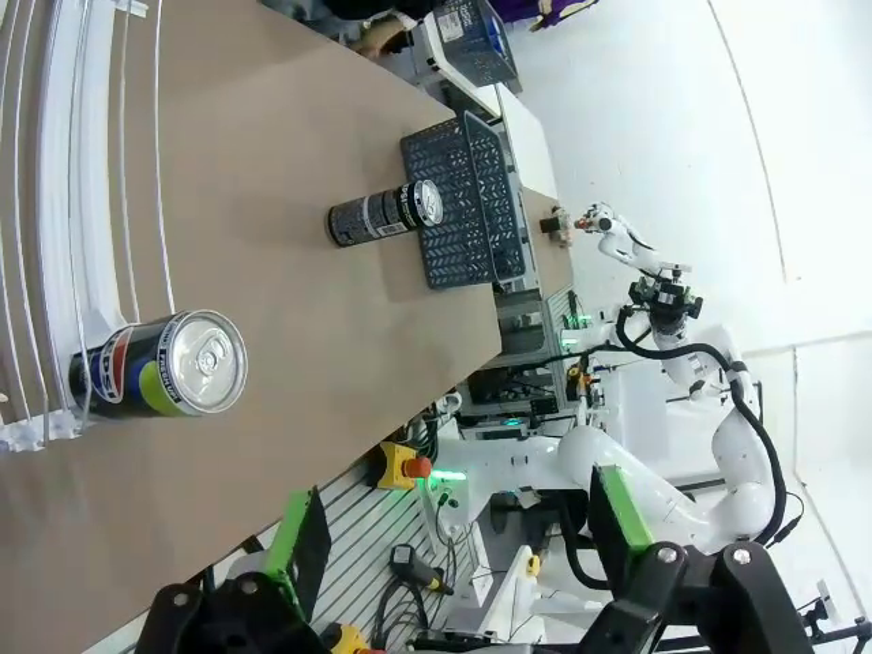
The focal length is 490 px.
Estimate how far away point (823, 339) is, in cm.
355.1
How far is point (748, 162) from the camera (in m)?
3.636
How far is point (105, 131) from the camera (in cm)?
30.3
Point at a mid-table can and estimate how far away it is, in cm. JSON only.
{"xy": [388, 210], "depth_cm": 55.1}
